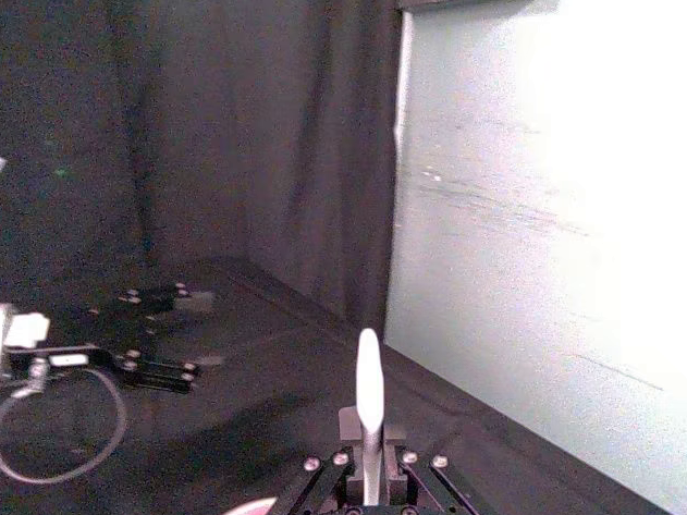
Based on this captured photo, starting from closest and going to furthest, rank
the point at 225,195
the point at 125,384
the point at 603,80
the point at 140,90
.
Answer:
the point at 125,384, the point at 603,80, the point at 140,90, the point at 225,195

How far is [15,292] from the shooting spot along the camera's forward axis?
2.216ft

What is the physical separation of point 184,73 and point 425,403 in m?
0.628

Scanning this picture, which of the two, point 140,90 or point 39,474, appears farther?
point 140,90

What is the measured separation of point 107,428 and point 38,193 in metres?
0.439

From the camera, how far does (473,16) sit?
0.706 m

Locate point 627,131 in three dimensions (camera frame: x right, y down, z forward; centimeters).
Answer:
(38.1, -17.0, 57.3)

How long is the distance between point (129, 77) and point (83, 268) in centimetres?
32.4

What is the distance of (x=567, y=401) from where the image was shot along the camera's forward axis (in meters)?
0.698

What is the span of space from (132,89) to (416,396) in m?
0.623

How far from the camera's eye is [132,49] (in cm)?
65.4

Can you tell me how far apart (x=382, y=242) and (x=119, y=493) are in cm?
65.0

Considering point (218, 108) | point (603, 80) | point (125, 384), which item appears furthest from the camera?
point (218, 108)

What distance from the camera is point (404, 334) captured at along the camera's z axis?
3.115ft

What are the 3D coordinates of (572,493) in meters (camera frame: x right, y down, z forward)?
(0.191, 0.198, 0.355)

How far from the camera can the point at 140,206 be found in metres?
0.745

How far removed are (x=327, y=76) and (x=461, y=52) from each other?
241 millimetres

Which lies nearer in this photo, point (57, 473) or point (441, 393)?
point (57, 473)

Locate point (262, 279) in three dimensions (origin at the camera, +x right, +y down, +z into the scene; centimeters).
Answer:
(-14.4, 3.9, 76.9)

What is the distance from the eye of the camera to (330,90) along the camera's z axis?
805 millimetres

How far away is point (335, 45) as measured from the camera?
0.784m

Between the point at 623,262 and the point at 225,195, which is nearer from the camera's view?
the point at 623,262

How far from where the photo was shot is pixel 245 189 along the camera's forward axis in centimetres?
82.5
